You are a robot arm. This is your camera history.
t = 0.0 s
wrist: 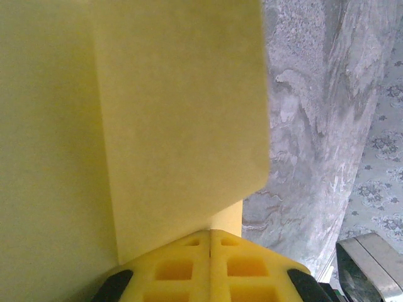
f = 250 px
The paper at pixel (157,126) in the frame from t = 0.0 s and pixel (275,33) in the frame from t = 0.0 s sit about 7.0 centimetres from each other.
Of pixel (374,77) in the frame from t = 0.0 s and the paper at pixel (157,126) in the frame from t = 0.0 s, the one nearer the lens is the paper at pixel (157,126) in the frame from t = 0.0 s.
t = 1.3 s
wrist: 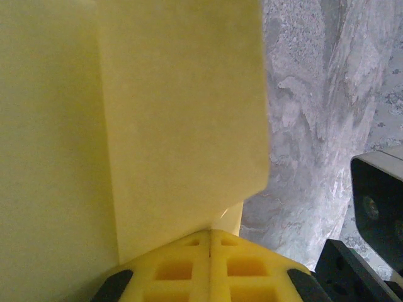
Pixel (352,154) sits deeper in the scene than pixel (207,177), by 29.4 centimetres.
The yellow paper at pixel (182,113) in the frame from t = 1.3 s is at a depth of 6.8 centimetres.
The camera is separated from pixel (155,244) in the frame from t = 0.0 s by 7.3 centimetres.
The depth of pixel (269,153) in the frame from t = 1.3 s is 12.8 centimetres.
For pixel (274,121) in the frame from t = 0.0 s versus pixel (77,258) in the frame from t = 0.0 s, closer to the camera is pixel (77,258) in the frame from t = 0.0 s.
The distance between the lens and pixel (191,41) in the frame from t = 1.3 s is 6.6 centimetres.
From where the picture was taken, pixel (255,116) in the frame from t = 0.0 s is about 10.4 centimetres away.
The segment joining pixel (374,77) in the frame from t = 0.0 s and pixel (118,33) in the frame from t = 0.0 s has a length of 42.5 centimetres.
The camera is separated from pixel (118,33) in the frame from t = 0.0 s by 5.1 centimetres.
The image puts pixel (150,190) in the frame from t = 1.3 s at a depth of 6.7 centimetres.
